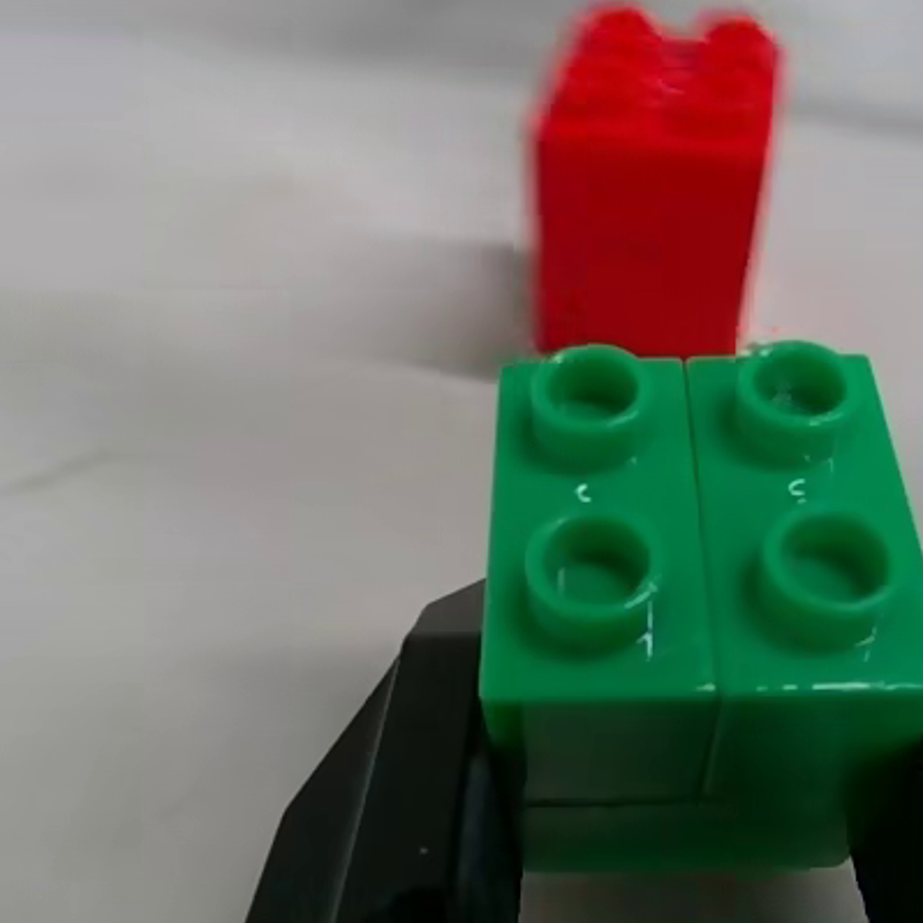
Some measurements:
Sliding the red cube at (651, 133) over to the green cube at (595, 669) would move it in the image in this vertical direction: down.
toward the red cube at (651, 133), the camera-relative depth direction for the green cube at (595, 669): farther
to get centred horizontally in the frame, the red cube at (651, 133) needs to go left.
